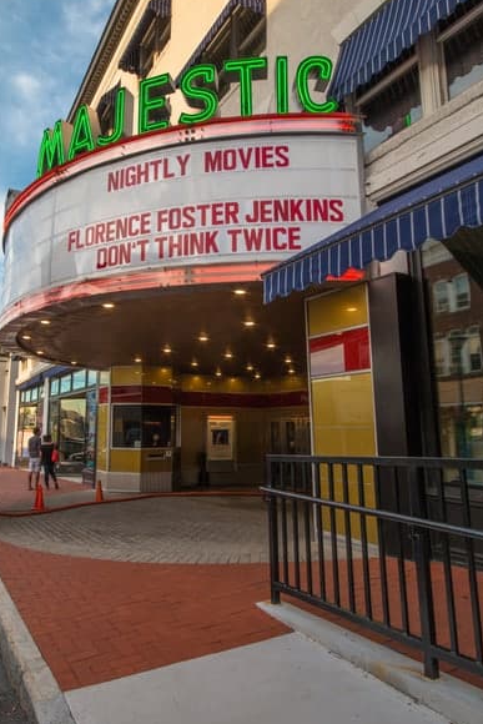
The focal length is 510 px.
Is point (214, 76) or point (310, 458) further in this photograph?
point (214, 76)

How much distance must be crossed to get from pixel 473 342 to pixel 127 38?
1734 cm

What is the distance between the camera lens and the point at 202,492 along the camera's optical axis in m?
15.1

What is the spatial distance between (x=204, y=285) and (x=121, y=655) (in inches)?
201

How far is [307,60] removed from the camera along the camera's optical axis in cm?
829

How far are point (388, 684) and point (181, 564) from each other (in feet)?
12.4

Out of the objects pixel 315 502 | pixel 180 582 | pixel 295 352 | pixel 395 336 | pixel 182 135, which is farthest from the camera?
pixel 295 352

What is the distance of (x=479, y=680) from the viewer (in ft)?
10.5

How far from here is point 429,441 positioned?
660 centimetres

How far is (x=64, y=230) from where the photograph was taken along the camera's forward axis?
901cm

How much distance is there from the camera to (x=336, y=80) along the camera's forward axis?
8044 mm

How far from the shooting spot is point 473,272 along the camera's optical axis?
619 centimetres

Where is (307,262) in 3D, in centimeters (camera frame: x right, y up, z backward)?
(71, 107, -546)

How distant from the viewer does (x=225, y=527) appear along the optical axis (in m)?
9.20

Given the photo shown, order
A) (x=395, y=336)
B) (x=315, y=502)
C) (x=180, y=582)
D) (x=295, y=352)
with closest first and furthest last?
(x=315, y=502), (x=180, y=582), (x=395, y=336), (x=295, y=352)

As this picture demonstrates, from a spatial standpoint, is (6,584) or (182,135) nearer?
(6,584)

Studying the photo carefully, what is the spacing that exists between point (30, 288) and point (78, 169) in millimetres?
2324

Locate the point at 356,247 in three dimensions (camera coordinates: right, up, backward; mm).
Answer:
(1074, 1068, -4753)

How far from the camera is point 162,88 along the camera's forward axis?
9.14 meters

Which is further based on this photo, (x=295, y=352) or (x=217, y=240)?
(x=295, y=352)

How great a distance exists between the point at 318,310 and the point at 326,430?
1878 mm

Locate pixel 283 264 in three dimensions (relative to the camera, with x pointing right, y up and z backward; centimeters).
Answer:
(49, 113, -587)

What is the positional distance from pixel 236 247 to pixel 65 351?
760 cm
